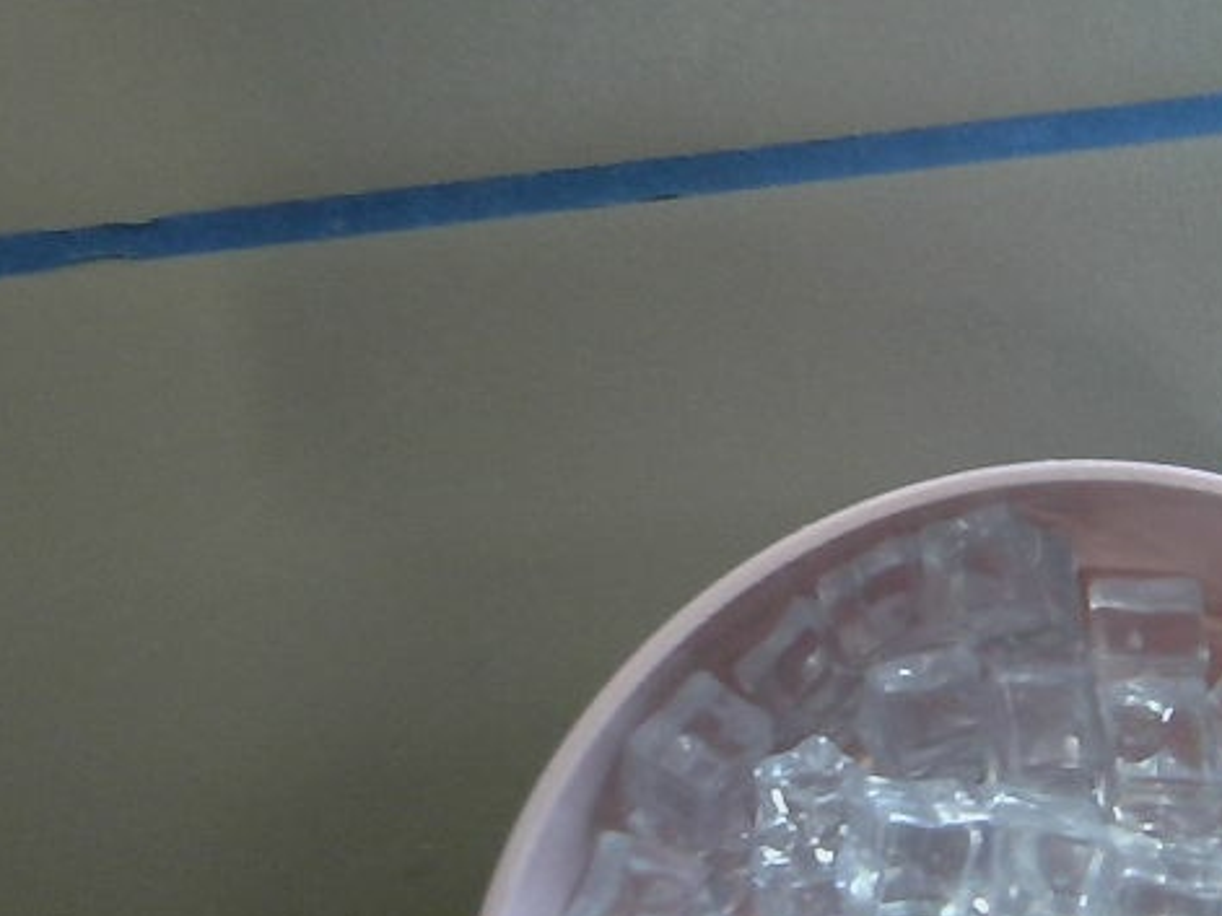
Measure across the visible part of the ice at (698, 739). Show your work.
Physical size ≈ 3.3 cm
Edges: (669, 841), (717, 679)
Size in the image = sqrt((717 - 669)^2 + (841 - 679)^2) = 169 px
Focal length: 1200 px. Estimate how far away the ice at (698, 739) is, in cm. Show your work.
Depth = focal length * physical size / size in the image = 1200 * 3.3 / 169 = 23.4 cm
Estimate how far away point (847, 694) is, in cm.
24.1
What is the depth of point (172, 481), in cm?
28.3
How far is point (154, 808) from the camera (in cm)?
28.0
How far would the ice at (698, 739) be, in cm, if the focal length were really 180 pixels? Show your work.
Depth = focal length * physical size / size in the image = 180 * 3.3 / 169 = 3.5 cm
